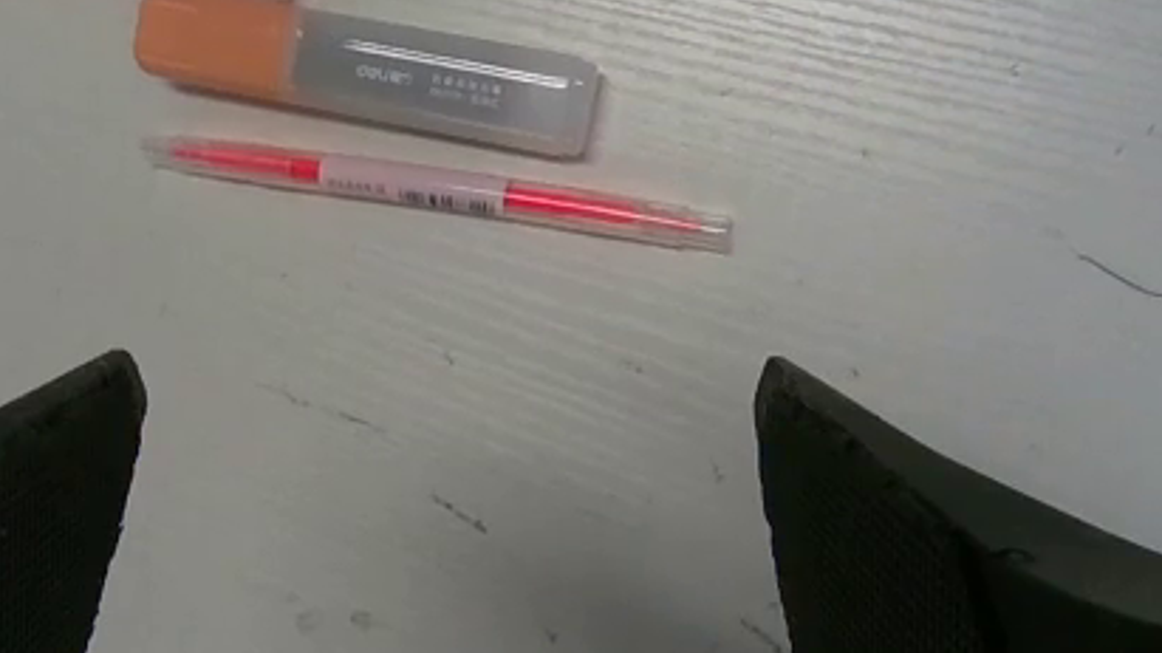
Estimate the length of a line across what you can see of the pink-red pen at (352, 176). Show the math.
Actual size ≈ 15.6 cm
Opposite edges: (145, 145), (732, 234)
Apparent size = sqrt((732 - 145)^2 + (234 - 145)^2) = 594 px
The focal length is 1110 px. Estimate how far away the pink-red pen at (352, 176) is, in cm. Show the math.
Distance from the camera = focal length * actual size / apparent size = 1110 * 15.6 / 594 = 29.2 cm
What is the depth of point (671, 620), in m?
0.263
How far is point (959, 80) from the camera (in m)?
0.241
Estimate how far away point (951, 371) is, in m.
0.244
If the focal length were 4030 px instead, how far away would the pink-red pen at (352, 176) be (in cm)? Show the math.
Distance from the camera = focal length * actual size / apparent size = 4030 * 15.6 / 594 = 105.8 cm
